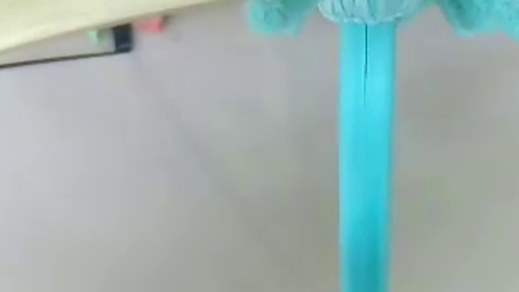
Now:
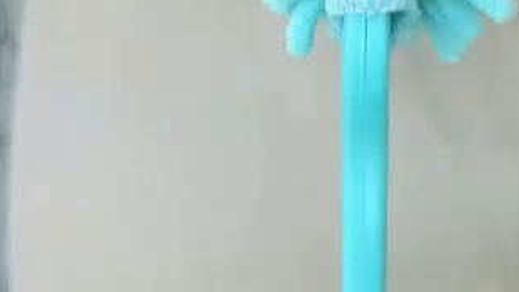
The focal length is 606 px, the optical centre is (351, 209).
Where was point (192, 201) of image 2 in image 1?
out of view
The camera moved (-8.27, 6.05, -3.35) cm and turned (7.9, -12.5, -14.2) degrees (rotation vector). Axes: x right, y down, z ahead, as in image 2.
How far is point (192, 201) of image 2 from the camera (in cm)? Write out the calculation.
Match in image 1: out of view, so can't triangulate
Estimated depth ≈ 45.3 cm
